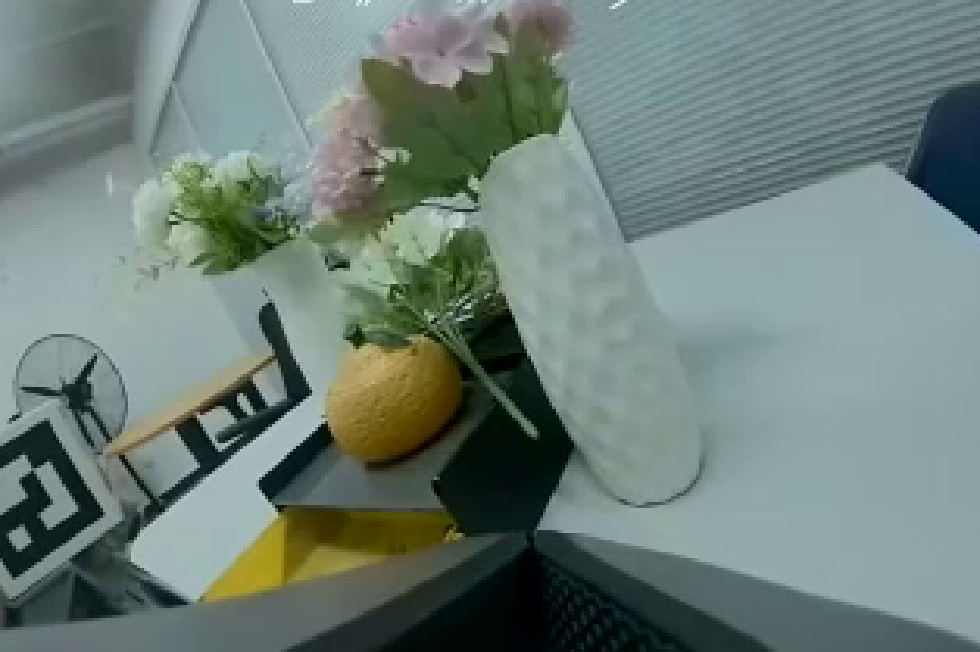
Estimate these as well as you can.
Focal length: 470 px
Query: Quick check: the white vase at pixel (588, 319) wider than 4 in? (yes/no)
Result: No.
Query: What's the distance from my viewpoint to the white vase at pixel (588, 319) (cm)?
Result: 21.8
